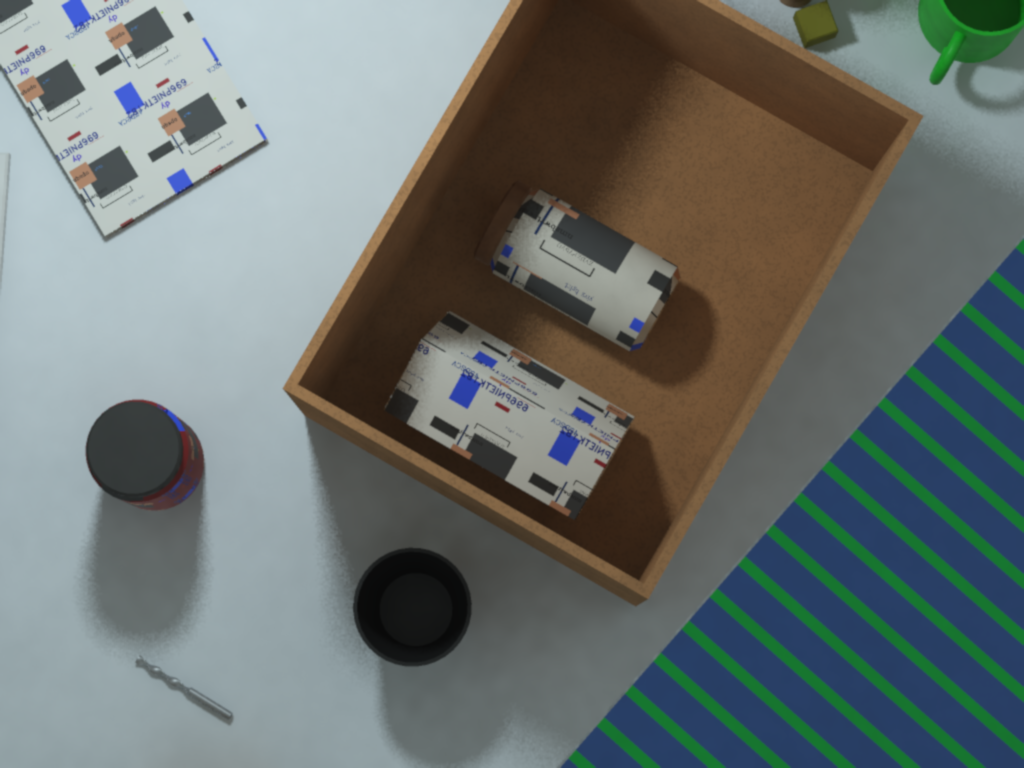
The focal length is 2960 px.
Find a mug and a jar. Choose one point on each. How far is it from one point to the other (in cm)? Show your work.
Mug: pixel (968, 30), depth ~ 225.4 cm
Jar: pixel (144, 455), depth ~ 218.5 cm
Offset in the image plane ~ 69.8 cm
Depth offset = 225.4 - 218.5 = 6.9 cm
Straight-line distance = sqrt(offset in the image plane**2 + depth offset**2) = sqrt(69.8**2 + 6.9**2) = 70.1 cm
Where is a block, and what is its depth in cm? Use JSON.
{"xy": [815, 24], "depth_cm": 233.0}
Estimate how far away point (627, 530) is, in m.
2.314
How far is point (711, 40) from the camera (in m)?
2.225
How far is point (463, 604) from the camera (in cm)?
224.8
